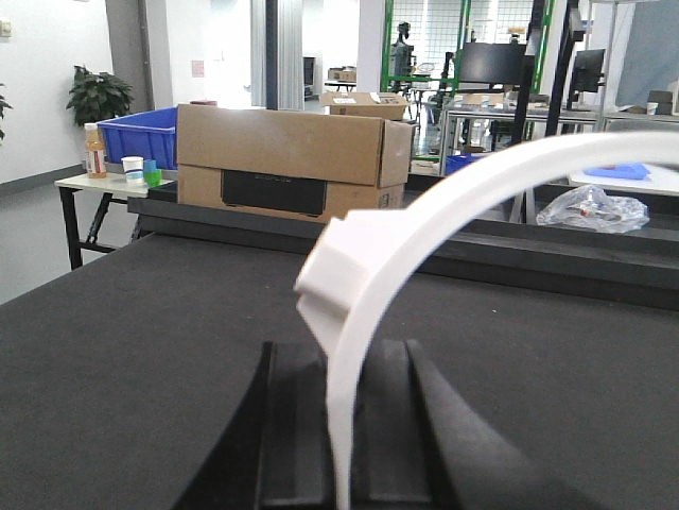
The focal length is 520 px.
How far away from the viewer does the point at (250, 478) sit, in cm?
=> 7.6 centimetres
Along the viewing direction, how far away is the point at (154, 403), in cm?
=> 63.5 centimetres
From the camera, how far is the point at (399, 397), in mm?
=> 90 millimetres
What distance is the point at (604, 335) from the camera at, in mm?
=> 806 millimetres
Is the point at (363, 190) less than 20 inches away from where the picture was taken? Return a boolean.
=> false
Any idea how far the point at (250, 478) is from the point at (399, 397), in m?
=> 0.028 metres
